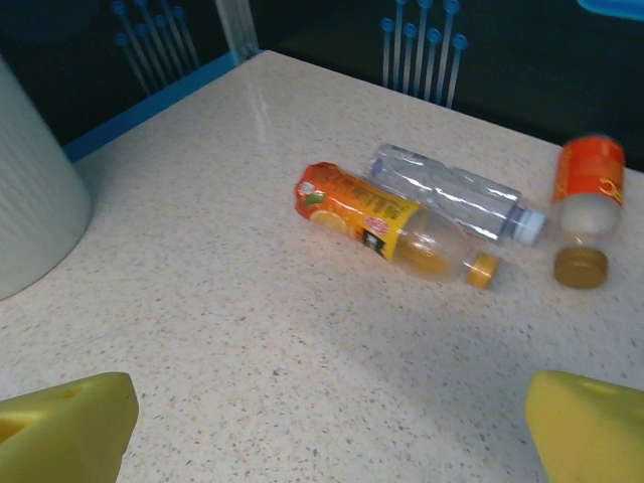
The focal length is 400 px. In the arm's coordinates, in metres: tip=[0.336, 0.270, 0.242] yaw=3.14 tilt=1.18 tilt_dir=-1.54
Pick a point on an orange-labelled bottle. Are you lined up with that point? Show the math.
Orange-labelled bottle: pixel (589, 196)
Going straight down, the gripper lands: below the picture
Error right in the picture: about 0.224 m
Error up in the picture: about 0.227 m
Picture right, in the arm's axes = (cos(yaw), sin(yaw)) = (cos(3.14), sin(3.14)) = (-1.000, 0.002)
Picture up, in the arm's axes = (-sin(yaw), cos(yaw)) = (-0.002, -1.000)
Move = error right * picture right + error up * picture up = 0.224 * (-1.000, 0.002) + 0.227 * (-0.002, -1.000) = (-0.224, -0.227) m
New position = tip + move = (0.336, 0.270) + (-0.224, -0.227) = (0.112, 0.043) m
Distance to move = sqrt((-0.224)^2 + (-0.227)^2) = 0.319 m
Lined up (within 0.02 m)? 0.319 >= 0.02, so no
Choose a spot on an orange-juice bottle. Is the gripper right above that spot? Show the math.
Orange-juice bottle: pixel (367, 215)
Going straight down, the gripper lands: below the picture
Error right in the picture: about 0.025 m
Error up in the picture: about 0.224 m
Picture right, in the arm's axes = (cos(yaw), sin(yaw)) = (cos(3.14), sin(3.14)) = (-1.000, 0.002)
Picture up, in the arm's axes = (-sin(yaw), cos(yaw)) = (-0.002, -1.000)
Move = error right * picture right + error up * picture up = 0.025 * (-1.000, 0.002) + 0.224 * (-0.002, -1.000) = (-0.025, -0.224) m
New position = tip + move = (0.336, 0.270) + (-0.025, -0.224) = (0.311, 0.046) m
Distance to move = sqrt((-0.025)^2 + (-0.224)^2) = 0.225 m
Lined up (within 0.02 m)? 0.225 >= 0.02, so no
